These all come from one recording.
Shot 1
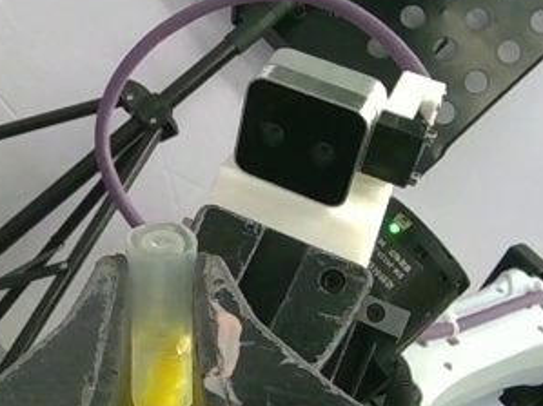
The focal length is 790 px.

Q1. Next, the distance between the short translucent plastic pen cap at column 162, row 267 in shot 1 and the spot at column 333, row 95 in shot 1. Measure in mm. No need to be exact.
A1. 128 mm

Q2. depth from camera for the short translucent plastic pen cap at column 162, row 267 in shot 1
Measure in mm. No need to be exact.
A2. 136 mm

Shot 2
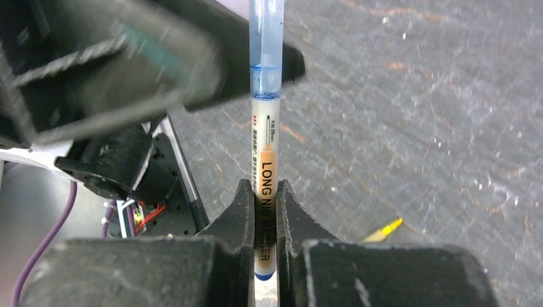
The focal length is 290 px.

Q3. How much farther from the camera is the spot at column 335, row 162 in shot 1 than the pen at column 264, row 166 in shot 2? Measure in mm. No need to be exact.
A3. 143 mm

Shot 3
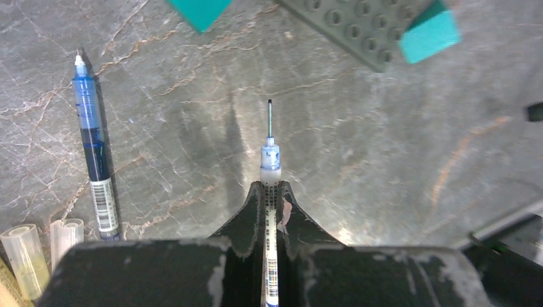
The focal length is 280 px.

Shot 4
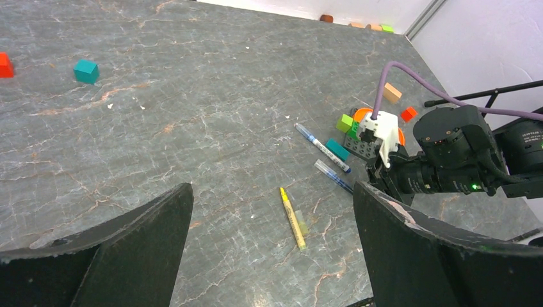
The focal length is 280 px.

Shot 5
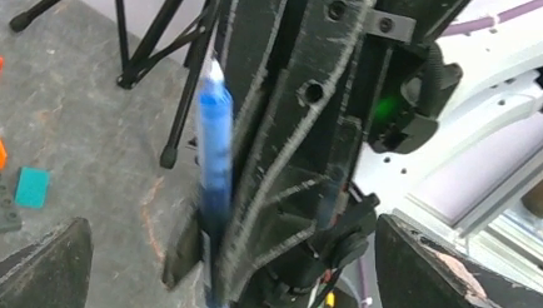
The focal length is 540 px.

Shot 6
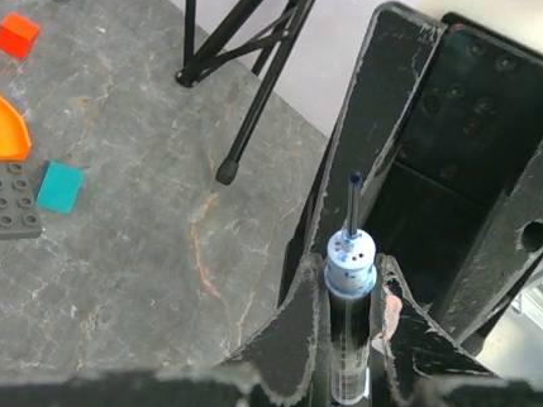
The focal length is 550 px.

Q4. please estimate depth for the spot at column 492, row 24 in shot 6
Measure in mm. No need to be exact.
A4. 158 mm

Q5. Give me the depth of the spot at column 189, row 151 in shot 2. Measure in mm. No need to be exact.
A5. 452 mm

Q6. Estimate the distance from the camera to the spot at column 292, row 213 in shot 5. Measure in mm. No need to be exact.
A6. 230 mm

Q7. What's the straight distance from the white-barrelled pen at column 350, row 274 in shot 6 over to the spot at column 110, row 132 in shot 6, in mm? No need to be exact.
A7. 462 mm

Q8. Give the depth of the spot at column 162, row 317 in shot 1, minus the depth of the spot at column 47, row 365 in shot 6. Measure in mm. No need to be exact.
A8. -240 mm

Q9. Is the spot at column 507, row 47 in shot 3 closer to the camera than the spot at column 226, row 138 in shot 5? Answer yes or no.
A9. no

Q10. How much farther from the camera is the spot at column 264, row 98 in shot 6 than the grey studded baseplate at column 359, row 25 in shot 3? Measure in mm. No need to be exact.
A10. 367 mm

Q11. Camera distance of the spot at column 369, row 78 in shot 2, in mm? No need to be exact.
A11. 404 mm

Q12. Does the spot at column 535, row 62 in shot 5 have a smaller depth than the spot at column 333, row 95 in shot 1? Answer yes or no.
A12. no

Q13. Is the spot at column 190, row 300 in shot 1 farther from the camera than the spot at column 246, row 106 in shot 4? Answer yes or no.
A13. no

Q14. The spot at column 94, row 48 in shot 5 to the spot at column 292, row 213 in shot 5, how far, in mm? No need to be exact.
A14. 573 mm

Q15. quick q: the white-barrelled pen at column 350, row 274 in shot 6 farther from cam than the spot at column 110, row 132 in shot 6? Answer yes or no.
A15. no

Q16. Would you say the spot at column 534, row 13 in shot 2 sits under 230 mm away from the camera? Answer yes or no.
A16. no

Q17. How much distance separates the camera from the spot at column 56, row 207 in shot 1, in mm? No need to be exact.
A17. 670 mm

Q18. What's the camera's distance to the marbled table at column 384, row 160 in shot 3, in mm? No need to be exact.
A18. 226 mm

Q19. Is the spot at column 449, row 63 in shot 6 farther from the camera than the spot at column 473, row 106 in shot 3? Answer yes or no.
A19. no

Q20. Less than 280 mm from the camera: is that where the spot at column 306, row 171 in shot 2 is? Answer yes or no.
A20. no

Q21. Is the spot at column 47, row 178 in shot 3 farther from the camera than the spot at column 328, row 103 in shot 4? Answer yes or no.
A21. no

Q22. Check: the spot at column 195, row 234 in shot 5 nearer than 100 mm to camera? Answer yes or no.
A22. no

